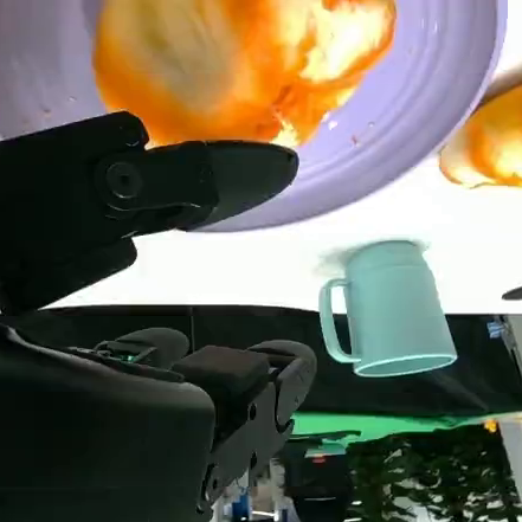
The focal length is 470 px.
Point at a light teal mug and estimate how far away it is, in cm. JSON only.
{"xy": [401, 336], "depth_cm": 34.0}
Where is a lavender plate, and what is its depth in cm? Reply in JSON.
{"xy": [27, 40], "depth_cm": 16.5}
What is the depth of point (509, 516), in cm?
333.9
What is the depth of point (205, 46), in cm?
13.6
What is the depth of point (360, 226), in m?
0.341
